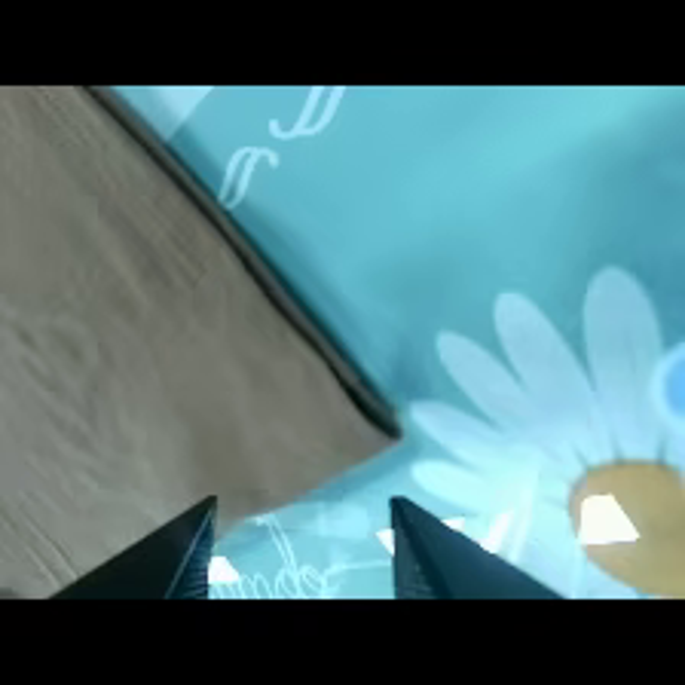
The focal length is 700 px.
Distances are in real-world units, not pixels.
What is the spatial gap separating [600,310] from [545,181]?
30 mm

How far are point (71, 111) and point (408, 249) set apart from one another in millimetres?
121

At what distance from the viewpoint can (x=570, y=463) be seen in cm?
17.7

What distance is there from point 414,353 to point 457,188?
48 mm

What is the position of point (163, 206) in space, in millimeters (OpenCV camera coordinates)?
(-41, -54, 216)

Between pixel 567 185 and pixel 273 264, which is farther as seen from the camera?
pixel 273 264

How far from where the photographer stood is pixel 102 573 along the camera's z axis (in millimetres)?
140

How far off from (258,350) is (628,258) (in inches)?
4.55

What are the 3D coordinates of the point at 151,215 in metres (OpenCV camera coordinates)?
(-0.046, -0.052, 0.221)

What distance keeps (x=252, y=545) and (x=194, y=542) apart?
0.136 metres

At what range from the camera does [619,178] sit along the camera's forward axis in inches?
5.35

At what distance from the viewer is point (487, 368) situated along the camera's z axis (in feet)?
0.580

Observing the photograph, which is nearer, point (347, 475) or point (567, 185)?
point (567, 185)

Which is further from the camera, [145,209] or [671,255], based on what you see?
[145,209]

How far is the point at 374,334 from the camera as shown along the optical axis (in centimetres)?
19.3

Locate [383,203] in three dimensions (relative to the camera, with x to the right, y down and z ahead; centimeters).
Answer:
(2.1, -4.3, 16.9)

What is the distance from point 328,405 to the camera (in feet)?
0.721

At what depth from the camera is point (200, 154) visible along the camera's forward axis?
0.196m

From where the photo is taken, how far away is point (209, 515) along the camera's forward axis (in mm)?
179

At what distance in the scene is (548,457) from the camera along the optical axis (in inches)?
7.07

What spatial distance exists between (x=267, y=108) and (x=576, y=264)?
8.3 cm
